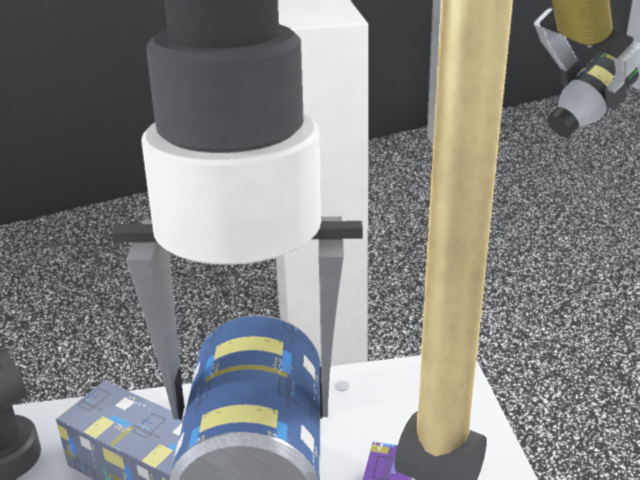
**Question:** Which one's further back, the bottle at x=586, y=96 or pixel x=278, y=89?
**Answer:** bottle at x=586, y=96

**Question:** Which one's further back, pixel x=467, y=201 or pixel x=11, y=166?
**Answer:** pixel x=11, y=166

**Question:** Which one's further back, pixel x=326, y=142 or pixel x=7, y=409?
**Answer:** pixel x=326, y=142

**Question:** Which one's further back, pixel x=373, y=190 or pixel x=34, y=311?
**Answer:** pixel x=373, y=190

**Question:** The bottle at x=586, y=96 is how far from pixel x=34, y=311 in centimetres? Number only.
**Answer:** 211

